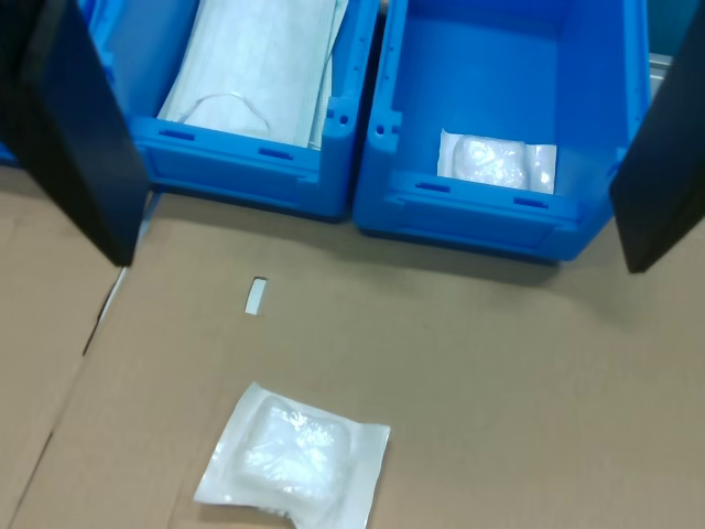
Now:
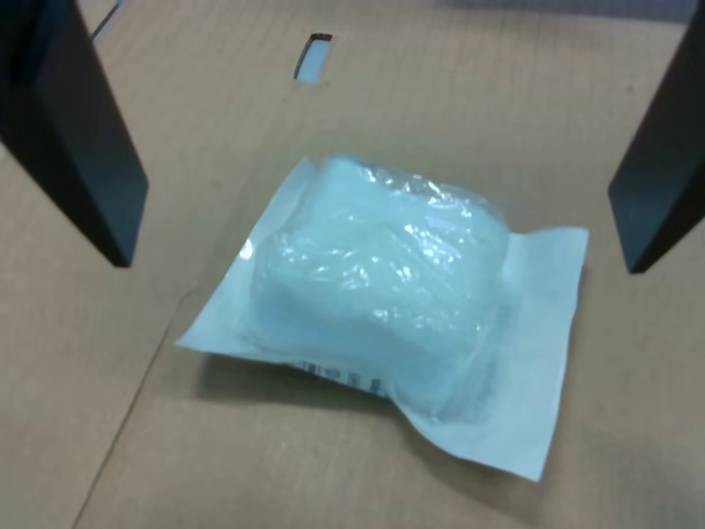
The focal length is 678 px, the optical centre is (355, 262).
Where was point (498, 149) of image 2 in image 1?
[355, 366]
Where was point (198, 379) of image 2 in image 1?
[200, 509]
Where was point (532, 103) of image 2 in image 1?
[375, 334]
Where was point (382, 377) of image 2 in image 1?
[289, 511]
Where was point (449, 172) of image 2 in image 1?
[328, 381]
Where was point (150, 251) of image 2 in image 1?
[170, 433]
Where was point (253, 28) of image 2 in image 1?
[219, 271]
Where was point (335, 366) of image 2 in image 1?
[267, 507]
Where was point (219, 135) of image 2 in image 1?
[203, 353]
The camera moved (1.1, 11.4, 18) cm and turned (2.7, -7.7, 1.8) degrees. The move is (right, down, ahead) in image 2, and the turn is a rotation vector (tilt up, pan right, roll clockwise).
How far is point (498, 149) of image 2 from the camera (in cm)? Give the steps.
Match in image 1: (355, 366)
Lens distortion: small
Without the rotation = (355, 366) rotated by (-2.7, 7.7, -1.8) degrees = (451, 399)
Parallax in y = 399 - 149 = 250 px
Pixels from centre = 399 - 262 = 137 px
Depth = (focal length * move down - pixels from centre * move ahead) / parallax = (678 * 11.4 - 137 * 18) / 250 = (7729.2 - 2466) / 250 = 5263.2 / 250 = 21.1 cm
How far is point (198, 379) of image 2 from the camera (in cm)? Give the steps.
Match in image 1: (200, 509)
Lens distortion: small
Without the rotation = (200, 509) rotated by (-2.7, 7.7, -1.8) degrees = (300, 544)
Parallax in y = 544 - 379 = 165 px
Pixels from centre = 544 - 262 = 282 px
Depth = (focal length * move down - pixels from centre * move ahead) / parallax = (678 * 11.4 - 282 * 18) / 165 = (7729.2 - 5076) / 165 = 2653.2 / 165 = 16.1 cm
